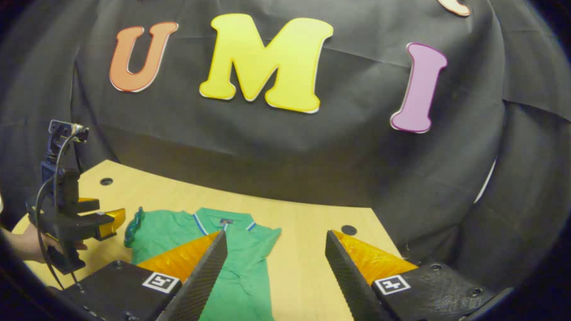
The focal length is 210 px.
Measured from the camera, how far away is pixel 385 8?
407mm

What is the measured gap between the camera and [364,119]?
0.526 meters

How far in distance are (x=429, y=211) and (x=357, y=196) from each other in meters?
0.305

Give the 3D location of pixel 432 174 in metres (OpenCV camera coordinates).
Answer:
(0.516, 0.066, 0.573)

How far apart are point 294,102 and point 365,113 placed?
0.662 feet

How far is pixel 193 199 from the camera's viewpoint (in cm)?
58.6

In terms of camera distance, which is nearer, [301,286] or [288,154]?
[301,286]

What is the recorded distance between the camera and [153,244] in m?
0.367

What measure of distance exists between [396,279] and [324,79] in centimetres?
53.2

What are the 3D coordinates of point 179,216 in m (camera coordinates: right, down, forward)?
(-0.294, 0.183, 0.495)

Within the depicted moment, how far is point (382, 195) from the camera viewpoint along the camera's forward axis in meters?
0.663

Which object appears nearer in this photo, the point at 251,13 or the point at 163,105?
the point at 251,13

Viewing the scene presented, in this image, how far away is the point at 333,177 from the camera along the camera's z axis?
625mm

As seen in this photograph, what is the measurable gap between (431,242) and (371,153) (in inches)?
21.81

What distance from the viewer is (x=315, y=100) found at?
0.520 metres

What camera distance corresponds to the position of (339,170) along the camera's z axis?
0.610m

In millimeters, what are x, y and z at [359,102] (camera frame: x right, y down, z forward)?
(204, -177, 511)

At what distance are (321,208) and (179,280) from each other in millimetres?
640

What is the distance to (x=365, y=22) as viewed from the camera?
433 mm

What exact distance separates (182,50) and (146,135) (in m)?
0.338

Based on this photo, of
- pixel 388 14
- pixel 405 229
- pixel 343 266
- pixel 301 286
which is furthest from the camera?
pixel 405 229

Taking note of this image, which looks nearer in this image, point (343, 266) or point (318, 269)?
point (343, 266)

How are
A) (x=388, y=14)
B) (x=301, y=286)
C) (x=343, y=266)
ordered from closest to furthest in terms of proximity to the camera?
(x=343, y=266), (x=301, y=286), (x=388, y=14)
